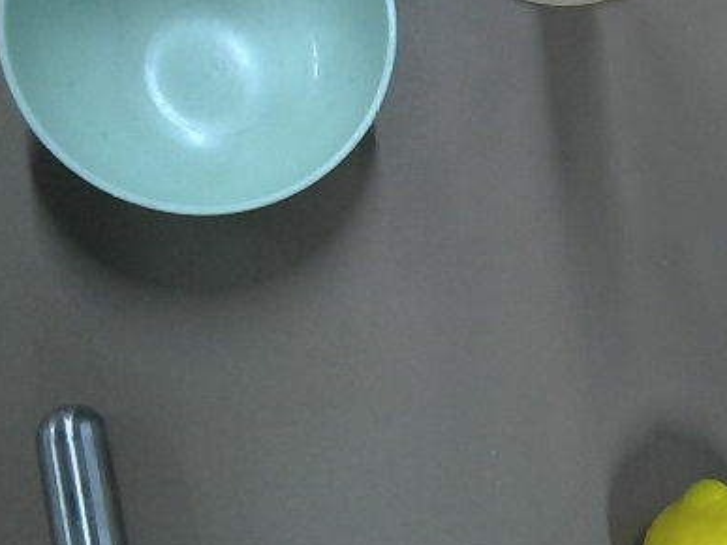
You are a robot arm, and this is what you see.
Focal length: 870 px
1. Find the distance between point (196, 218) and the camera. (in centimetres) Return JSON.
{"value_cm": 35.1}
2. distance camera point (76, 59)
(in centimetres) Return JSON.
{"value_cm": 32.7}
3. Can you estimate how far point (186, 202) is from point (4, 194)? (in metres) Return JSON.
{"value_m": 0.085}
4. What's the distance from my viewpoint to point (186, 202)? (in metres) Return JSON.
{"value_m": 0.308}
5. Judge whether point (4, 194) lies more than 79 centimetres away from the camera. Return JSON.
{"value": false}
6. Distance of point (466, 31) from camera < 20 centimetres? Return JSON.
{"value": false}
